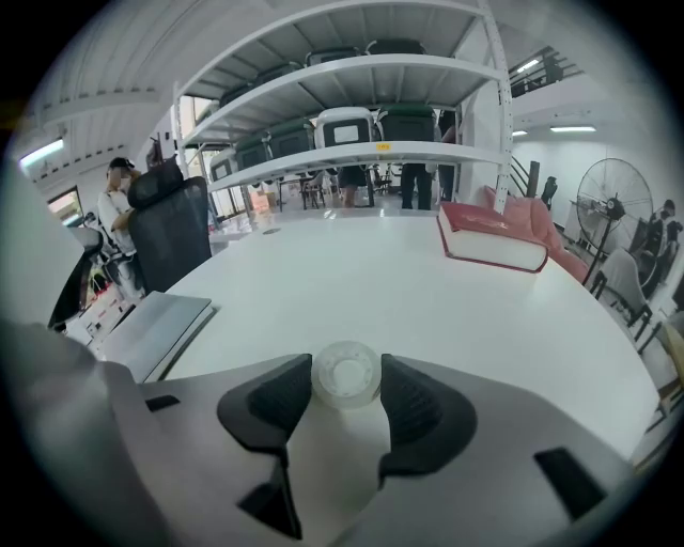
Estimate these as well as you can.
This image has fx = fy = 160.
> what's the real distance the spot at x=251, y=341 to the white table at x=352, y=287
about 13.0 cm
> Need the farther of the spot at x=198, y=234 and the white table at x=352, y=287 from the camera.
the spot at x=198, y=234
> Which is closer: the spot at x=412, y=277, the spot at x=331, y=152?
the spot at x=412, y=277
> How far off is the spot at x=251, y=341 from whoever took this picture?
about 14.4 cm
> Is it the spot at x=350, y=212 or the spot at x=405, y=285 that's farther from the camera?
the spot at x=350, y=212
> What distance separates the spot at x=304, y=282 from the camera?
about 22.5 cm
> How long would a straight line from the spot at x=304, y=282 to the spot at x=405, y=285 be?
about 13.7 cm
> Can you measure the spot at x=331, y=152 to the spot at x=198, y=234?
about 71.9 cm
